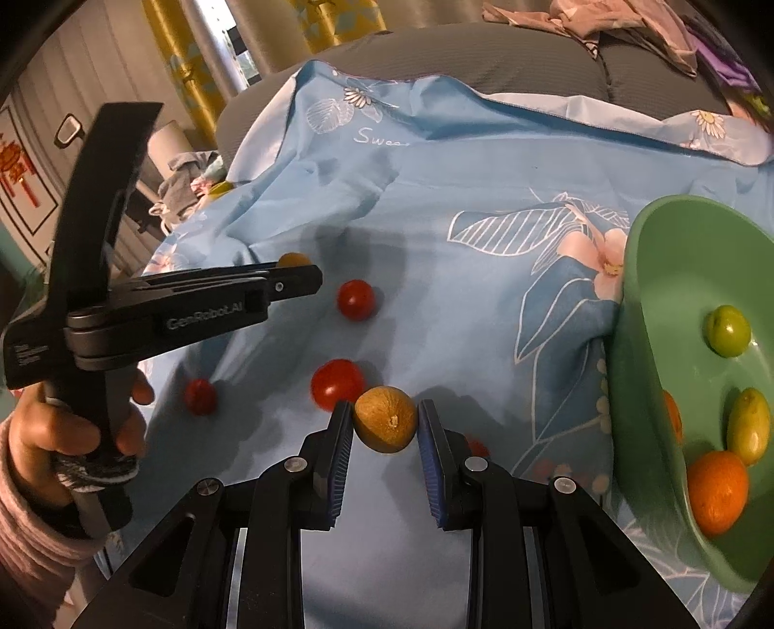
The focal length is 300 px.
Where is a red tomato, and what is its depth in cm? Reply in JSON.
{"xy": [337, 381], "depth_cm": 15.7}
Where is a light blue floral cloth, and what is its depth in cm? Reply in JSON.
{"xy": [484, 217], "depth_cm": 19.0}
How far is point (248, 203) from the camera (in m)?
0.389
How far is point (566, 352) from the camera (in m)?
0.128
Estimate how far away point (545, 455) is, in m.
0.107
